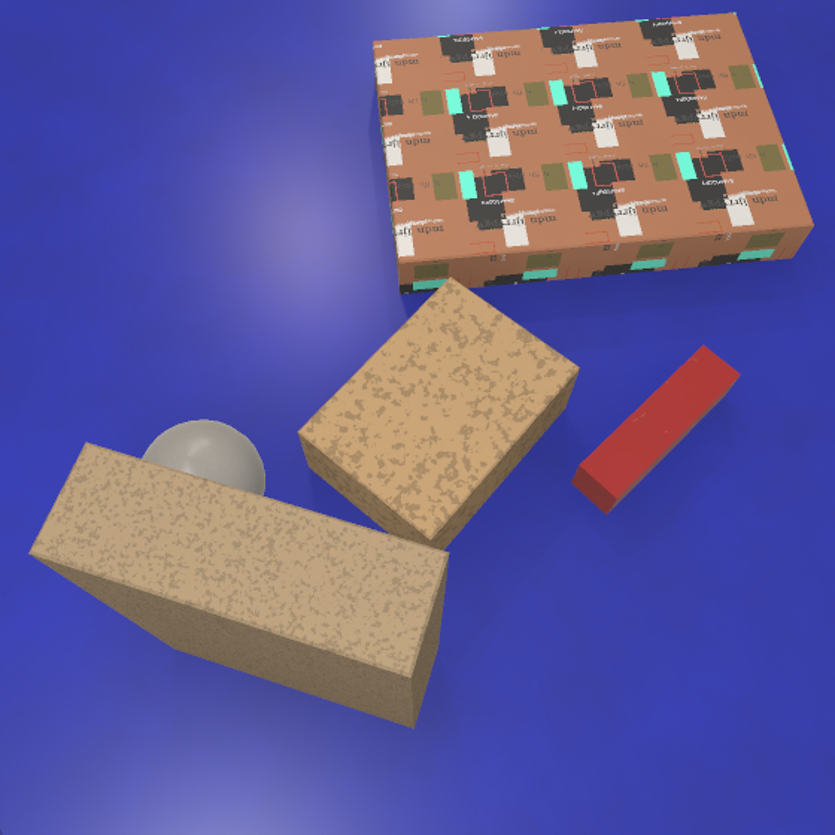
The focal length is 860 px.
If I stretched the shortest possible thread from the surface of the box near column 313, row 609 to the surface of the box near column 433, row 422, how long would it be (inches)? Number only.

1.1

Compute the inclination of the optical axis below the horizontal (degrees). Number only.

65

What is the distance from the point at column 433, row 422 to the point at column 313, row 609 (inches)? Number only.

5.4

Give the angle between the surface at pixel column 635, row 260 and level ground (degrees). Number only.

90

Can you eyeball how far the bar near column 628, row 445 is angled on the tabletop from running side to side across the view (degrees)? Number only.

44

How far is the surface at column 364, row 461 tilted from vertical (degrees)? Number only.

90

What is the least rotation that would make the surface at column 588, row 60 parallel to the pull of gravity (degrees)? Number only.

90

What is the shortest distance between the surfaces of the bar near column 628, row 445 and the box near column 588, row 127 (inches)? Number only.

2.0

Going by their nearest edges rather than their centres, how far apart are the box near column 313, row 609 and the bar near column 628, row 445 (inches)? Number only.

3.4

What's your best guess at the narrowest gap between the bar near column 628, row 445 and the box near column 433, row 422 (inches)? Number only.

0.9

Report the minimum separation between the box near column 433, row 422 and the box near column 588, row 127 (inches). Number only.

0.7

